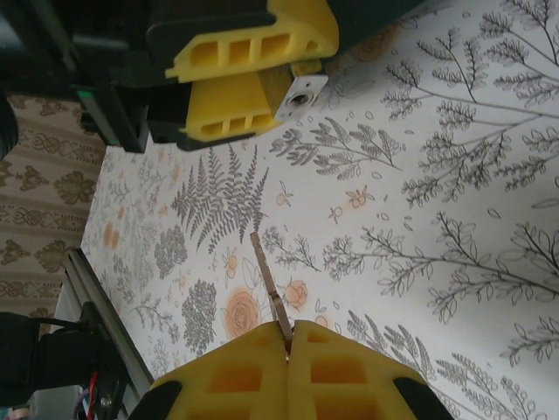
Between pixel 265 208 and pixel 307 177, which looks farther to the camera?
pixel 265 208

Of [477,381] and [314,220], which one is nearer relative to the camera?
[477,381]

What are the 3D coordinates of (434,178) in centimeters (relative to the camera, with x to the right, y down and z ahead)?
(7.2, -1.5, 16.0)

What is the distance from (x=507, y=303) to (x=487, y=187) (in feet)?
0.154

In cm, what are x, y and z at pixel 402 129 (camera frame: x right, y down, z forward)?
(6.3, -4.2, 17.7)

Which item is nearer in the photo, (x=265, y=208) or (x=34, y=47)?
(x=34, y=47)

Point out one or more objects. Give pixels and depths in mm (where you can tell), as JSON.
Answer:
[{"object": "thin dark metal key", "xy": [269, 283]}, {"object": "flower-print cover", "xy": [436, 218], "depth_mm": 156}]

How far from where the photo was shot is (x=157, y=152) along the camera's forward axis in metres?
0.425

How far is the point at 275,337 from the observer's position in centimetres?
8.2

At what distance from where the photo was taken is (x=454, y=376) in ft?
0.454

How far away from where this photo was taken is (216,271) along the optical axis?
28.0 centimetres

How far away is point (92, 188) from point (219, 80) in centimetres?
64.8

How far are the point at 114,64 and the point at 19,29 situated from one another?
0.024 meters

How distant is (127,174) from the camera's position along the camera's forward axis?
1.633 feet

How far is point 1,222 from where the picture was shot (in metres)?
0.605

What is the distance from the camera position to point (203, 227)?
308 millimetres

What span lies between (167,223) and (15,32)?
27.6cm

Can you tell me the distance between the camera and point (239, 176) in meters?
0.280
